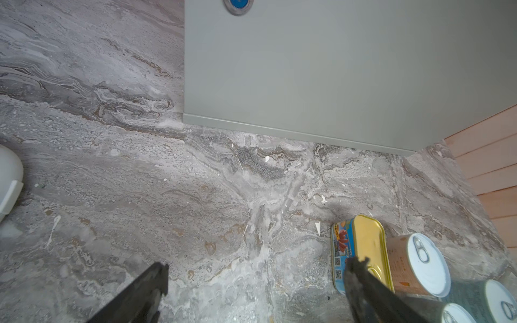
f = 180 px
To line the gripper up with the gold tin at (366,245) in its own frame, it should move 15 centimeters to the right and 11 centimeters down.
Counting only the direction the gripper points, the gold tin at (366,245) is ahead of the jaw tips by 11 centimeters.
